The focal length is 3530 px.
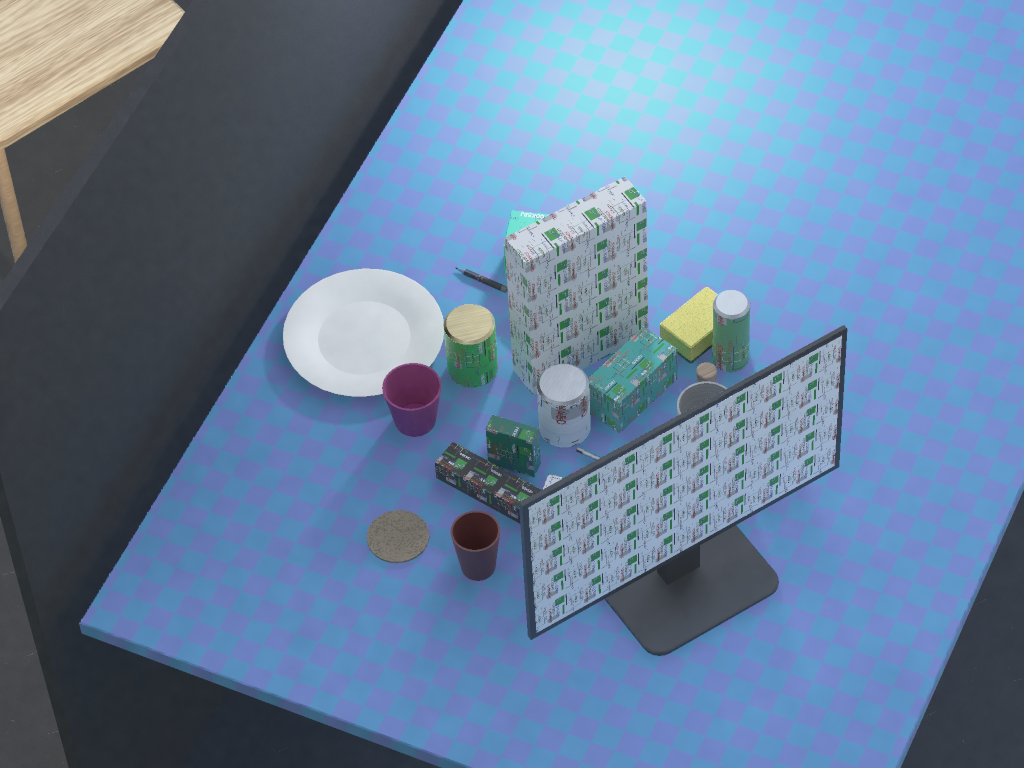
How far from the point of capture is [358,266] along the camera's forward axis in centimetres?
528.3

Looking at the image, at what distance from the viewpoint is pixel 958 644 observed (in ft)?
18.920

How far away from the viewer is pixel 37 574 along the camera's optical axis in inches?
192.34

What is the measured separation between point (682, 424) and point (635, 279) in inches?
19.63

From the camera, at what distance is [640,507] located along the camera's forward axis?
184.89 inches

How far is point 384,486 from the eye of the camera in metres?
5.039

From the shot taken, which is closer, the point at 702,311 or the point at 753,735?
the point at 753,735

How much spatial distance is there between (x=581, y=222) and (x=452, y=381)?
36.6 cm

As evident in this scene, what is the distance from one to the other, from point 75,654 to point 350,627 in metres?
0.462

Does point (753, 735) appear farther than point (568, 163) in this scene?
No

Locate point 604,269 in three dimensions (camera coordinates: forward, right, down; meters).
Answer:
(5.000, 0.131, -0.162)

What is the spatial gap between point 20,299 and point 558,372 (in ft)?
2.765

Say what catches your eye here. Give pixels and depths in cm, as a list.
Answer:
- sponge [691,326]: 513.9 cm

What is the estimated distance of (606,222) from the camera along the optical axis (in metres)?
4.921

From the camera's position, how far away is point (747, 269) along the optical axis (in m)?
5.250

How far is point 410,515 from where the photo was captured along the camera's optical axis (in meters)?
5.002

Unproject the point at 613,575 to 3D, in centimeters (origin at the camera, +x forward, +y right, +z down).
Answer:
(478.2, 13.7, 25.9)

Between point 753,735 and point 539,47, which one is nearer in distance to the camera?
point 753,735
